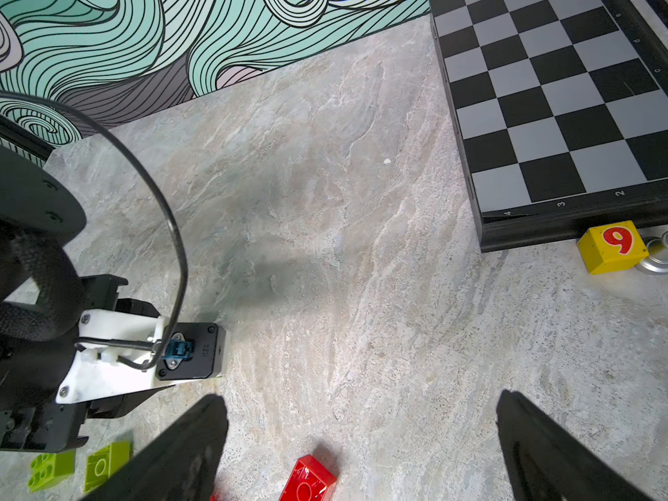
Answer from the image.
### the camera and the red brick at (306, 479) more than 57 centimeters apart? Write 1 for yes and 0 for no.
0

### closer to camera: point (369, 141) or point (654, 110)?
point (654, 110)

### Work out how far point (353, 464) is from the camera's viewpoint. A rough figure will do.
about 23 centimeters

